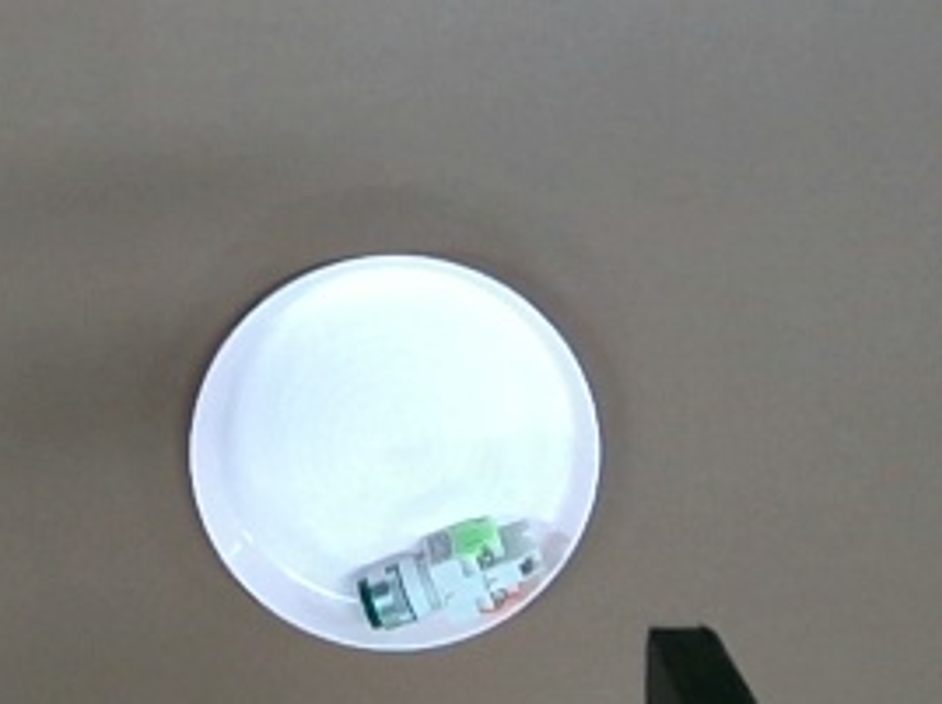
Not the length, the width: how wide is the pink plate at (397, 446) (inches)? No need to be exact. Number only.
7
